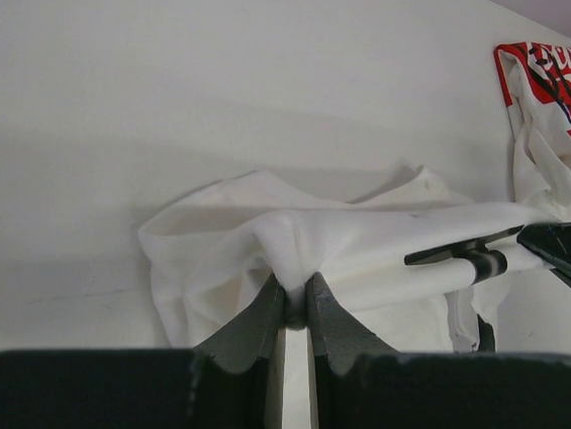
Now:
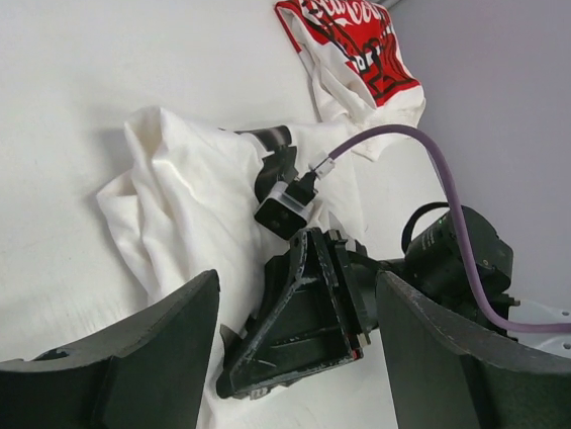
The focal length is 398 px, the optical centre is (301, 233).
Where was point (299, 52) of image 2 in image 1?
[509, 105]
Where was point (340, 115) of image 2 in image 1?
[539, 192]
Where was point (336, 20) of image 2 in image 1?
[565, 75]
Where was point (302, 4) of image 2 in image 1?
[530, 51]
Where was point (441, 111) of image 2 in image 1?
out of view
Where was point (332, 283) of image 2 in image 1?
out of view
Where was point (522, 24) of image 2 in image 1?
out of view
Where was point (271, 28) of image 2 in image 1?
[484, 73]
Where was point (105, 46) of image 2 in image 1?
[309, 70]
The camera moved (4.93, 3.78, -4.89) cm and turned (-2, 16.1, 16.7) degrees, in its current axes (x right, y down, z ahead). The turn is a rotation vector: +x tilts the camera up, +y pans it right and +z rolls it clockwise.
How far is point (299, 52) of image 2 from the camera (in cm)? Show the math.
Same point in image 1: (509, 105)
Lens distortion: small
Corrected for the turn = (509, 105) rotated by (2, -16.1, -16.7) degrees = (343, 66)
Disparity in x = 343 - 299 = 44 px
Pixels from centre = 343 - 301 = 42 px
Depth = (focal length * move right - pixels from centre * move ahead) / disparity = (398 * 4.93 - 42 * (-4.89)) / 44 = (1962.14 - (-205.38)) / 44 = 2167.52 / 44 = 49.3 cm
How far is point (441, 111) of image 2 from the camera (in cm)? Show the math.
Same point in image 1: out of view, so can't triangulate
Depth: about 71.5 cm
